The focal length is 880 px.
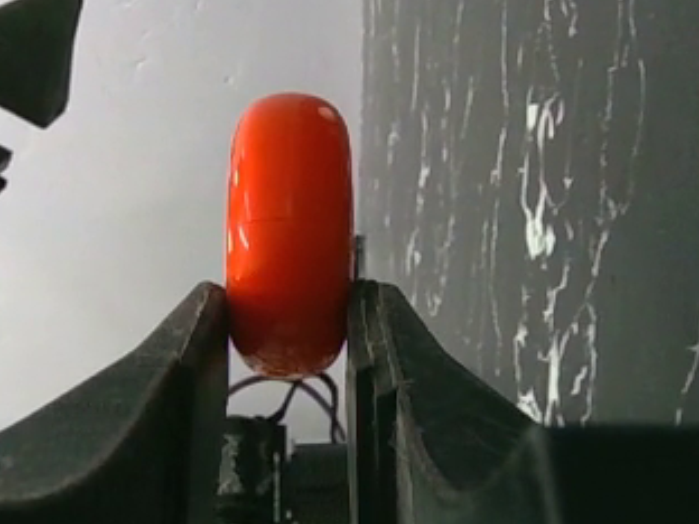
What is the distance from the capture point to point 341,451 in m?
0.665

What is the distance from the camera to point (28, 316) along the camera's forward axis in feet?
3.082

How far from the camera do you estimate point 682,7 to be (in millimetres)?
133

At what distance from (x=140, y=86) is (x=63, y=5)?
1.478ft

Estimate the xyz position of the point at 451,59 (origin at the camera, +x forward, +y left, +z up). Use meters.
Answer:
(0.334, -0.039, 0.078)

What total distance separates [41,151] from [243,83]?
209mm

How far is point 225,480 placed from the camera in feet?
2.049

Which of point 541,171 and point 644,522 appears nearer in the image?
point 644,522

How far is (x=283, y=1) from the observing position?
781mm

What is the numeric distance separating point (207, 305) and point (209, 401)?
18 millimetres

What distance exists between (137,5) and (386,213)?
0.347m

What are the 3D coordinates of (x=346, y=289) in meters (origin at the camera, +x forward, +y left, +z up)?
(0.140, 0.001, -0.004)

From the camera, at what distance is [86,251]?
0.903m

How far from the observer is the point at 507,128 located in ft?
0.809

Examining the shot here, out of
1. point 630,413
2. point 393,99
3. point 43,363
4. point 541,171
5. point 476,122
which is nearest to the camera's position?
point 630,413

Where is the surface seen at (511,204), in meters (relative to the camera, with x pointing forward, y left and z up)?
(0.243, -0.045, 0.016)

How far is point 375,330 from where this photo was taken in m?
0.117

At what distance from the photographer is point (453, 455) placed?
7.5 centimetres

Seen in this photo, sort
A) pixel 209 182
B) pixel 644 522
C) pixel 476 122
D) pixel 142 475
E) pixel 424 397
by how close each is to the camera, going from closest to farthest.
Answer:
pixel 644 522
pixel 142 475
pixel 424 397
pixel 476 122
pixel 209 182

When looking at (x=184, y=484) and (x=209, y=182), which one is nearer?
(x=184, y=484)

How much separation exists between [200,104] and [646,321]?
72.1cm

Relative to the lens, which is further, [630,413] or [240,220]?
[630,413]

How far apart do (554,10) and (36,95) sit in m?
0.281
